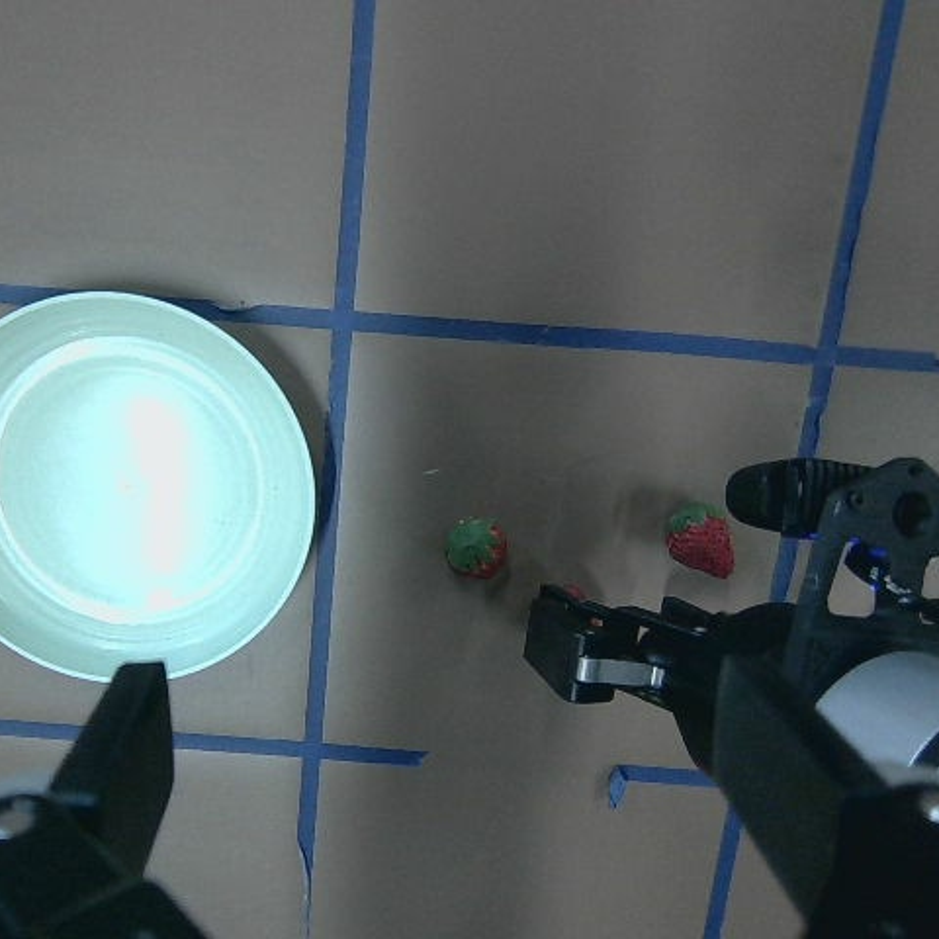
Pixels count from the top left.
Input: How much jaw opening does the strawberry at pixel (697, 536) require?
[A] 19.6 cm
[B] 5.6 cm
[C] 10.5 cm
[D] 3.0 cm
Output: D
